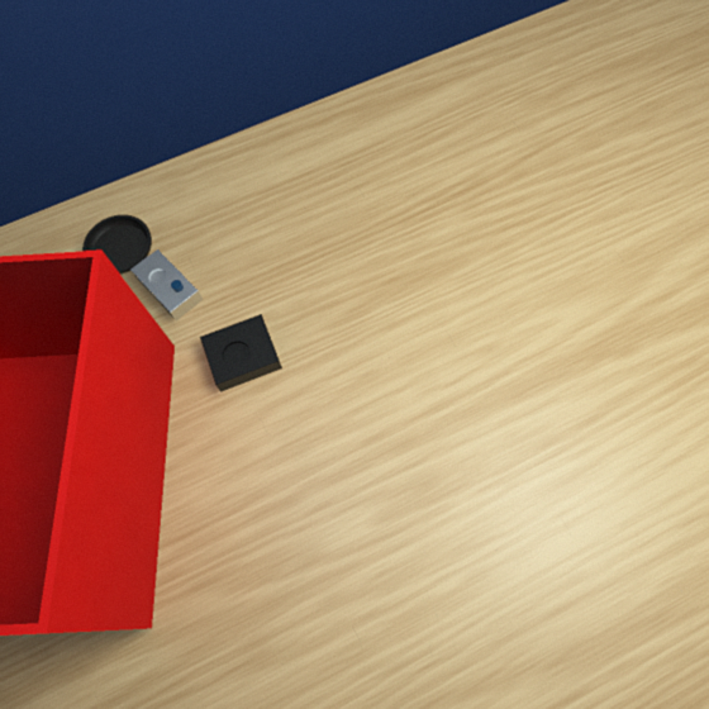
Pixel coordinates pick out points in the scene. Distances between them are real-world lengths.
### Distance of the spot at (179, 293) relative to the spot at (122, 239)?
109 mm

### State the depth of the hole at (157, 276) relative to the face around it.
4 mm

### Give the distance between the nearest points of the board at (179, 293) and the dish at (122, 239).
6 mm

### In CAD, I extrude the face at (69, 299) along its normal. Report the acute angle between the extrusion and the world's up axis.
90 deg

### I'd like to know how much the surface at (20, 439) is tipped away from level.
0 deg

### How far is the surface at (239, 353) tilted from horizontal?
1 deg

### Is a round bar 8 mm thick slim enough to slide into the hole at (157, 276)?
yes

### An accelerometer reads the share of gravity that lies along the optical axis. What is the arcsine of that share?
67 deg

